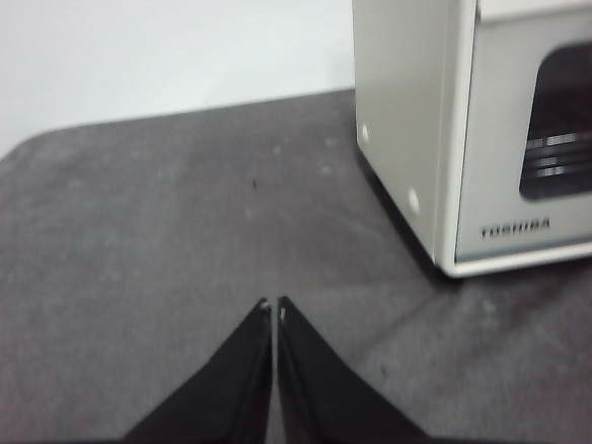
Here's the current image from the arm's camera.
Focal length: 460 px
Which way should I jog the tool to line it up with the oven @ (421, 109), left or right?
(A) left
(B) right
B
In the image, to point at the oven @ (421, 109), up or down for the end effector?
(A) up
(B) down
A
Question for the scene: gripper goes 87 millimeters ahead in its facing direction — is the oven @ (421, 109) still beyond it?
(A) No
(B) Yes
B
